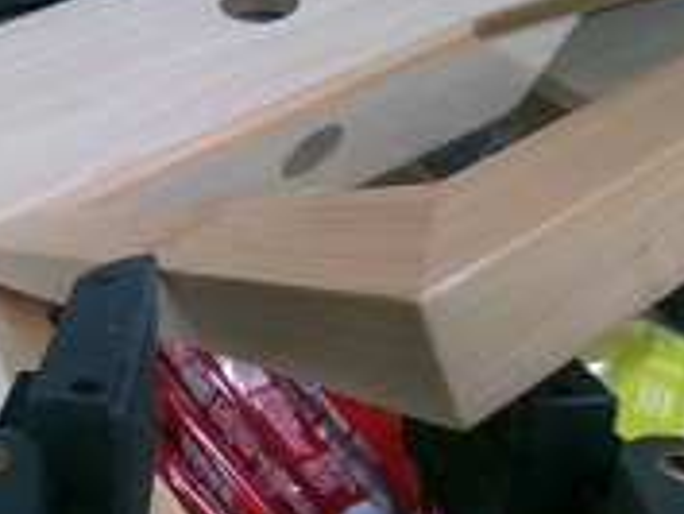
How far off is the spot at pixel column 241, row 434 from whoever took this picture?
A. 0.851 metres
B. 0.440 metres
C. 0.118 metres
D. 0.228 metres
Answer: D
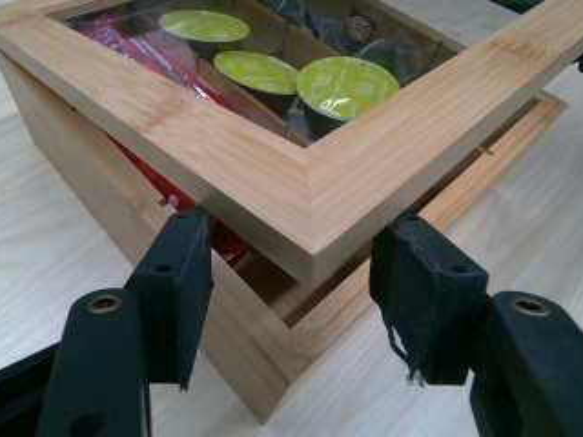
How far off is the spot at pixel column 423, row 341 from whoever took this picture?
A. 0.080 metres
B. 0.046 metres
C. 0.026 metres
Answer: A
